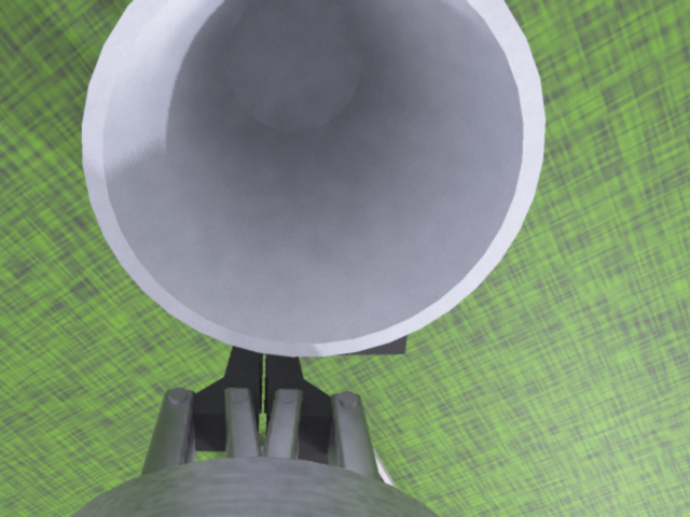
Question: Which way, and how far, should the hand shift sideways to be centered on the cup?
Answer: Right 0.5 inches.

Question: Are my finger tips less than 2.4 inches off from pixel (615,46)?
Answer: No.

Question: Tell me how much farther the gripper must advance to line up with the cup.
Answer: 0.7 inches.

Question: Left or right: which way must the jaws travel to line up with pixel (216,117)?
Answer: Left.

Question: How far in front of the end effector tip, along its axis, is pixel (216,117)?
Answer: 0.6 inches.

